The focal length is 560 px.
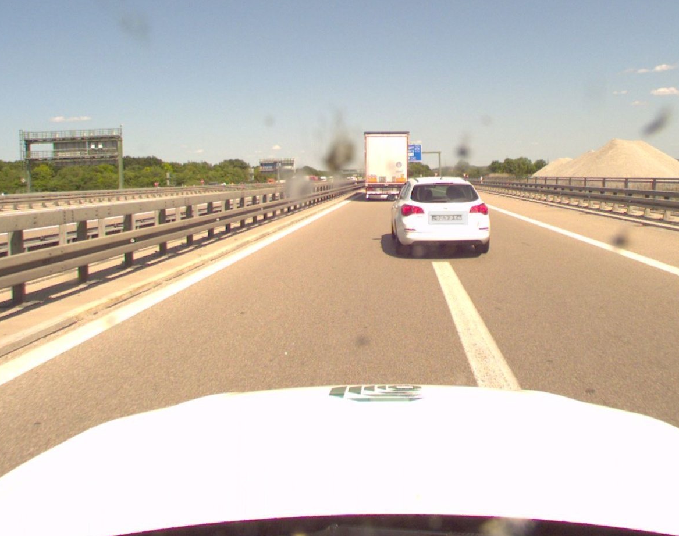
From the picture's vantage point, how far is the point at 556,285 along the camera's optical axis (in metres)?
7.54

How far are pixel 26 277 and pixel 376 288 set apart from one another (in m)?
4.12

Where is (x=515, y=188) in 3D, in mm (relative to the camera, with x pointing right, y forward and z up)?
(11508, 35793, 5065)

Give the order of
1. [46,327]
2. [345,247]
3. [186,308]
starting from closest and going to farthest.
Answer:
[46,327] < [186,308] < [345,247]

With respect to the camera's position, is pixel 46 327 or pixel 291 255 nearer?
pixel 46 327

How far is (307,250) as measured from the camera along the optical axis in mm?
11640

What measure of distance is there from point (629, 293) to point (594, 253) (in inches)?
148

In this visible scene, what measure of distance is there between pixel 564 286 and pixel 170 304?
5044mm

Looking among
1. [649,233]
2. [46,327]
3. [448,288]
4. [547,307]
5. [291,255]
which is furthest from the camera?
[649,233]

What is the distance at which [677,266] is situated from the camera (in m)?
8.84

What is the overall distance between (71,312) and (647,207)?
1647 centimetres

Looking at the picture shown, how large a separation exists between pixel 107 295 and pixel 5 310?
111 cm

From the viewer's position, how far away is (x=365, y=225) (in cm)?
1729

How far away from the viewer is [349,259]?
34.4ft

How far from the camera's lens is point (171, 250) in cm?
1145

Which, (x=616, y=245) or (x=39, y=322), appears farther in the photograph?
(x=616, y=245)

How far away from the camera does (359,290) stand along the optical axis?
7.72 m

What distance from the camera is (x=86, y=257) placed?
753 cm

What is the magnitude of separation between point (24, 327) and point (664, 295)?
713 cm

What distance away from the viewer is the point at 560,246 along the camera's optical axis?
37.7 feet

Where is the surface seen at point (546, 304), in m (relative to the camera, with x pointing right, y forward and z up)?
(2.40, 6.55, -0.40)

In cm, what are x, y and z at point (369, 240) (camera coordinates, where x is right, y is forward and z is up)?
(72, 1325, 66)
